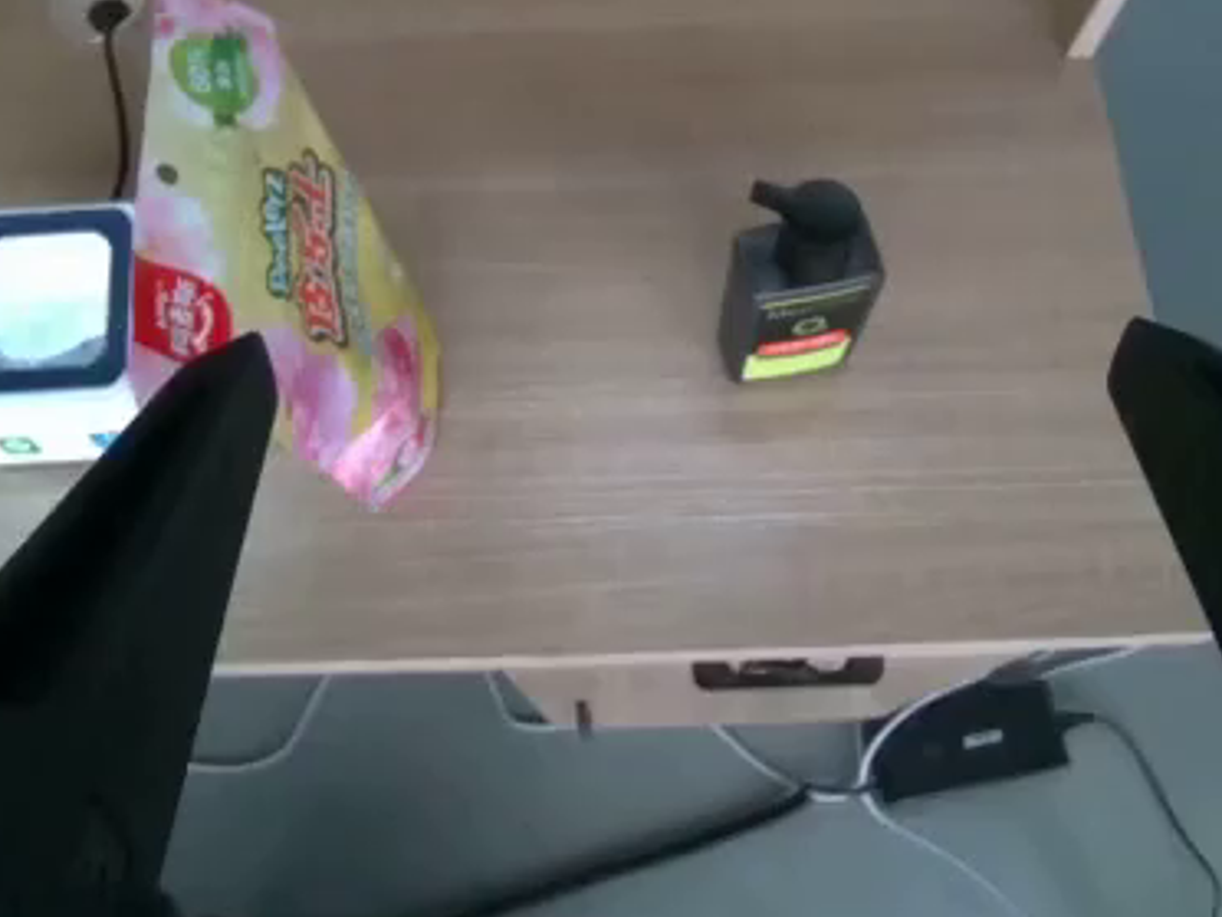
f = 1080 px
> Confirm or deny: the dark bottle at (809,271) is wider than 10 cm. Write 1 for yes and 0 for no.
0
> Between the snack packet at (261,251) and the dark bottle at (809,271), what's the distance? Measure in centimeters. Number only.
22.4
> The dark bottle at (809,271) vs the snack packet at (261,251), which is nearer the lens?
snack packet
